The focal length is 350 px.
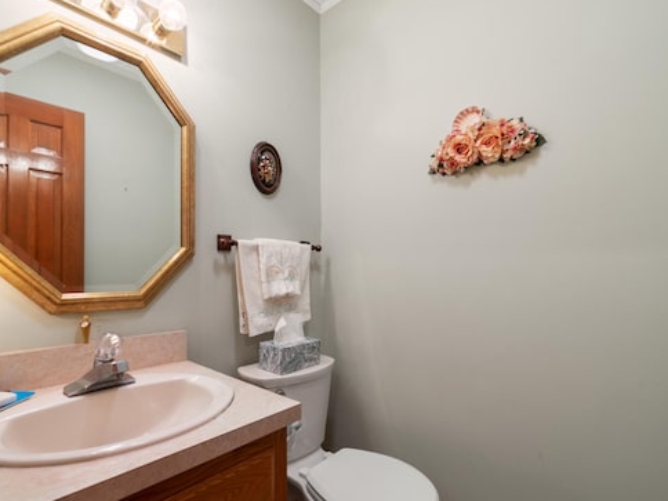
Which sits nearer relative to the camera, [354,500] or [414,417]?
[354,500]

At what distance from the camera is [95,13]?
1014 mm

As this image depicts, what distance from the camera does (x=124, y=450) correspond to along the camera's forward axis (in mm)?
571

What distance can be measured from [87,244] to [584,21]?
1.67 meters

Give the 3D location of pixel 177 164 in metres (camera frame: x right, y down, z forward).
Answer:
(-0.56, -0.30, 1.19)

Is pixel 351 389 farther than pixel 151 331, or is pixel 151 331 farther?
pixel 351 389

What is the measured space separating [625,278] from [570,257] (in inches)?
5.5

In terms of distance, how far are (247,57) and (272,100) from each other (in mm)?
194

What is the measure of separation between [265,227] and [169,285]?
490mm

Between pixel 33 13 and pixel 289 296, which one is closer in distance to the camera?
pixel 33 13

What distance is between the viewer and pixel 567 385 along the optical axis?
119 centimetres

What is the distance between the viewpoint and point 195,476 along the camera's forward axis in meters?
0.63

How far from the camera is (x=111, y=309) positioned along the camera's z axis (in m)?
1.01

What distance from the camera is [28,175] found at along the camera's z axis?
0.87m

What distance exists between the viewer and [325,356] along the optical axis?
5.19ft

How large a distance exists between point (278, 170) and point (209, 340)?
0.78 m

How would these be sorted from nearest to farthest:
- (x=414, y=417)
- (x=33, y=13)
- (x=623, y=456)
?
(x=33, y=13) < (x=623, y=456) < (x=414, y=417)

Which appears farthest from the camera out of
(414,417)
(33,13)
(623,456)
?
(414,417)

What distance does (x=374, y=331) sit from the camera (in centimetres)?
159

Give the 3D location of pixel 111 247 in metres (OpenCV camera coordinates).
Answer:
(-0.71, -0.01, 1.04)

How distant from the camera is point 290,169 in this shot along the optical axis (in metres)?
1.65

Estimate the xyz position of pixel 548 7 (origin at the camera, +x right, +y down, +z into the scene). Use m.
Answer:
(0.68, -0.79, 1.24)

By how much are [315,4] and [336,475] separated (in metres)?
2.09
